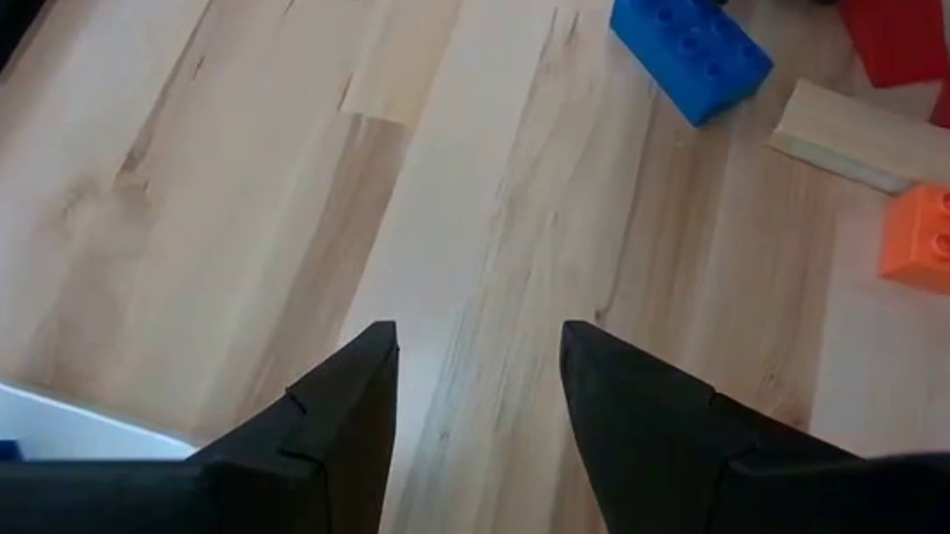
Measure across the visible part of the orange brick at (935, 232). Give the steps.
Physical span ≈ 3.7 cm
Opposite edges: (928, 290), (942, 188)
Span in the image = √((942 - 928)² + (290 - 188)²) = 103 px
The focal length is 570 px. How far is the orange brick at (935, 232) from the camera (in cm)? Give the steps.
Distance from the camera = focal length × physical span / span in the image = 570 × 3.7 / 103 = 20.5 cm
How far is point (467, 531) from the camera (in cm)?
20.2
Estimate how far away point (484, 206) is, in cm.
24.0
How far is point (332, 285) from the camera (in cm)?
23.8
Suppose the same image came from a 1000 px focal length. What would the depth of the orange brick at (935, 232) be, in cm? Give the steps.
Distance from the camera = focal length × physical span / span in the image = 1000 × 3.7 / 103 = 35.9 cm
